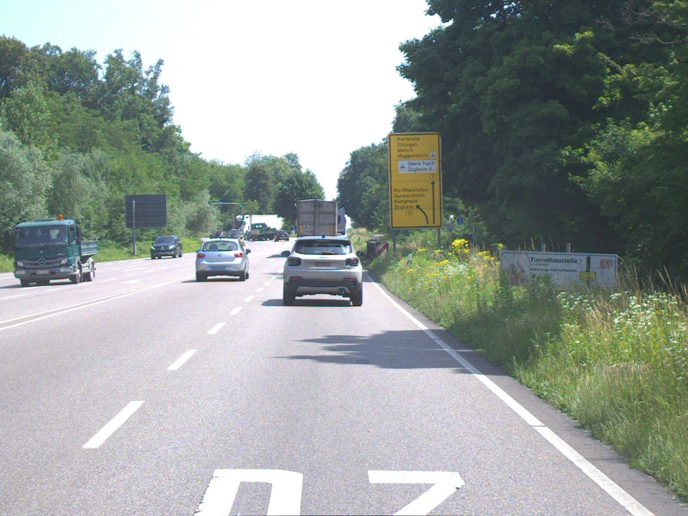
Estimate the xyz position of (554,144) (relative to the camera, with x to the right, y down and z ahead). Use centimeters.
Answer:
(722, -386, 5061)

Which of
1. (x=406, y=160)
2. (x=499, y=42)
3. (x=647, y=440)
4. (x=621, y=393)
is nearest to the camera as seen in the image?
(x=647, y=440)

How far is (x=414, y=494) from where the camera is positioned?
8647 millimetres

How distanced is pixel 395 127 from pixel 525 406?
150ft

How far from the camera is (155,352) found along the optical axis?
60.3 ft

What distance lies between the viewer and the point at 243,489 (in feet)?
28.9

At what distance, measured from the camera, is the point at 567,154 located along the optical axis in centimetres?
4990

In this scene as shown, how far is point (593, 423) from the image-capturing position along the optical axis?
460 inches

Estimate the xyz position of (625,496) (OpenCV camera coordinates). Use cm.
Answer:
(167, 141, 875)

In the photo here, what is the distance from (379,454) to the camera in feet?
33.8

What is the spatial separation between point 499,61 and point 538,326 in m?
39.2

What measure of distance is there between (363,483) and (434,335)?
13.4m

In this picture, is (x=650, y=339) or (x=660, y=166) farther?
(x=660, y=166)

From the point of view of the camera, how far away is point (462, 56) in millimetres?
57170

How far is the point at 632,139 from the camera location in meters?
44.1

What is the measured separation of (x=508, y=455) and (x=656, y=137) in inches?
1366

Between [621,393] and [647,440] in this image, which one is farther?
[621,393]

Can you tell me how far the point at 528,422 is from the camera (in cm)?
1218

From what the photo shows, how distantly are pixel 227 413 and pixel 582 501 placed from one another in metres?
4.56

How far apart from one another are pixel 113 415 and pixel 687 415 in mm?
4699

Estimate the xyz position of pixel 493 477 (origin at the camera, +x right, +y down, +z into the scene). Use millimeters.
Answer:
(958, 1394, 9429)

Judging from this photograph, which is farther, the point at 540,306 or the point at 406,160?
the point at 406,160

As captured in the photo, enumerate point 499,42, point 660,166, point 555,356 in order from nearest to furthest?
point 555,356
point 660,166
point 499,42
